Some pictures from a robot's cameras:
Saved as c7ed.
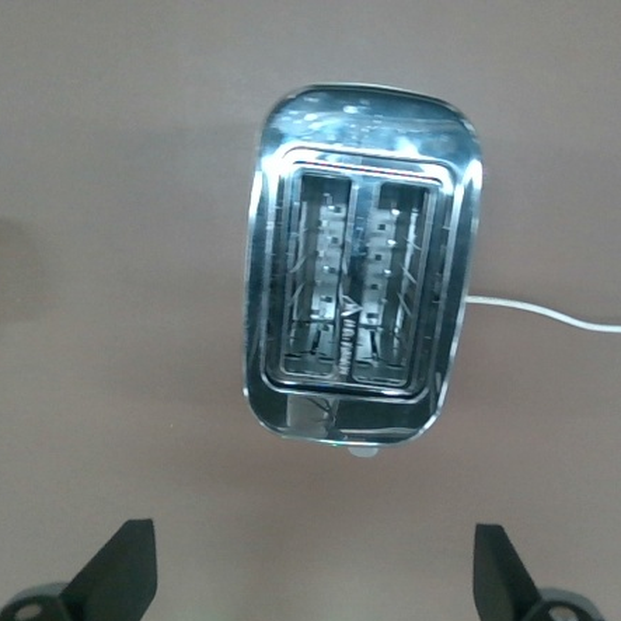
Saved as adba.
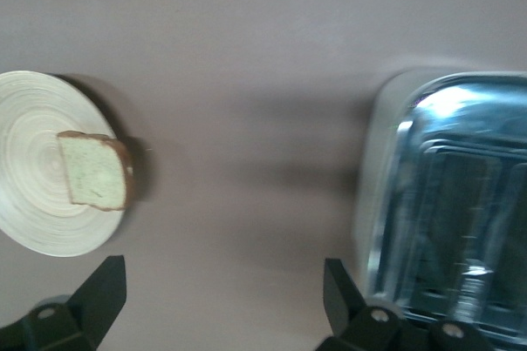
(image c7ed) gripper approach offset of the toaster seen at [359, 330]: 227 millimeters.
